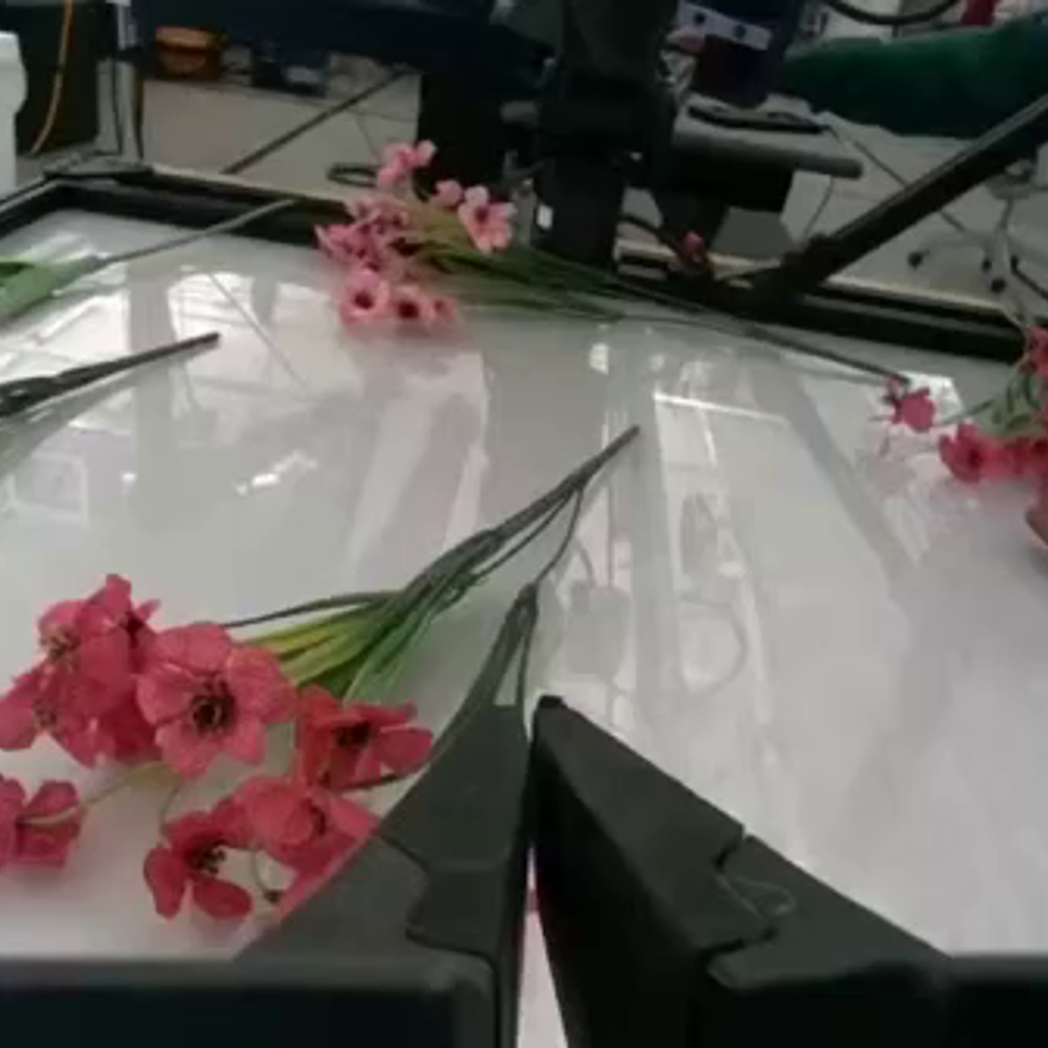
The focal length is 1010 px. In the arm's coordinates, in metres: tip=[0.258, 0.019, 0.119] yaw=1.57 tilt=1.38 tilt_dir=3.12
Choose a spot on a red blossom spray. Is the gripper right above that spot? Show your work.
Red blossom spray: pixel (166, 734)
Spot straight below the gripper: below the image
Gap right in the image ≈ -0.064 m
Gap up in the image ≈ 0.103 m
Image right, in the arm's axes = (cos(yaw), sin(yaw)) = (cos(1.57), sin(1.57)) = (0.001, 1.000)
Image up, in the arm's axes = (-sin(yaw), cos(yaw)) = (-1.000, 0.001)
Move = gap right × image right + gap up × image up = -0.064 × (0.001, 1.000) + 0.103 × (-1.000, 0.001) = (-0.103, -0.064) m
Target = tip + move = (0.258, 0.019) + (-0.103, -0.064) = (0.155, -0.045) m
Length of the move = √((-0.103)² + (-0.064)²) = 0.121 m
Lined up (within 0.02 m)? 0.121 ≥ 0.02, so no
